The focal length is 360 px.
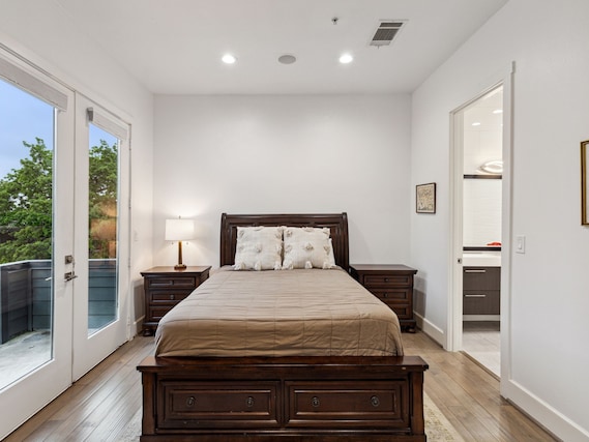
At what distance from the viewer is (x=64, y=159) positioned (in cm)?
270

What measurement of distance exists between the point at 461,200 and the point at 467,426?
208 centimetres

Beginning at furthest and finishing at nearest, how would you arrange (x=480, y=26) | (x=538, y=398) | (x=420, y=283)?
(x=420, y=283), (x=480, y=26), (x=538, y=398)

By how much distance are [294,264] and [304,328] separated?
180 centimetres

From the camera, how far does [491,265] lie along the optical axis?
4.29m

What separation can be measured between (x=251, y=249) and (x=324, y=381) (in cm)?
214

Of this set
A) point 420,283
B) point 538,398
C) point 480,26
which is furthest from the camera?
point 420,283

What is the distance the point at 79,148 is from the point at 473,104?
3.46 metres

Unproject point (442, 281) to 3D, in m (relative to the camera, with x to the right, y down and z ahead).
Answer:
(1.54, 0.63, 3.80)

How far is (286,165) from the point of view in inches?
185

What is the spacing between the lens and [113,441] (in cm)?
210

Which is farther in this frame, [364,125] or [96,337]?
[364,125]

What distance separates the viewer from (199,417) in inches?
80.1

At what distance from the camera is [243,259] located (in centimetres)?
398

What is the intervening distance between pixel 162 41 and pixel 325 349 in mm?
2966

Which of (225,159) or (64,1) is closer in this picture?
(64,1)

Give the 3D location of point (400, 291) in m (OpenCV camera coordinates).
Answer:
(1.23, 0.82, 4.25)

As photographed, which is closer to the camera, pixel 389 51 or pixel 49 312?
pixel 49 312

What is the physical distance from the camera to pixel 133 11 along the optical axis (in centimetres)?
275

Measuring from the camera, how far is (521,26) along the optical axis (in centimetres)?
259

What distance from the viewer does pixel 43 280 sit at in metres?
2.49

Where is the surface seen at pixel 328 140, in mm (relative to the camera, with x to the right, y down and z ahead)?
(443, -1056, 4723)

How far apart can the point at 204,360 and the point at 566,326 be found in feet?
7.01
